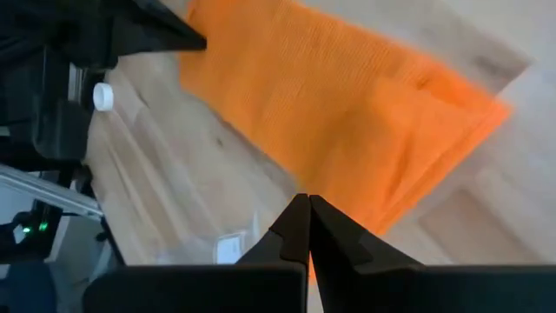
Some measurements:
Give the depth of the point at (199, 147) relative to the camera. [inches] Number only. 9.9
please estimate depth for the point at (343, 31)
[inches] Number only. 6.4
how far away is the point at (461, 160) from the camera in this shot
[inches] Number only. 5.2
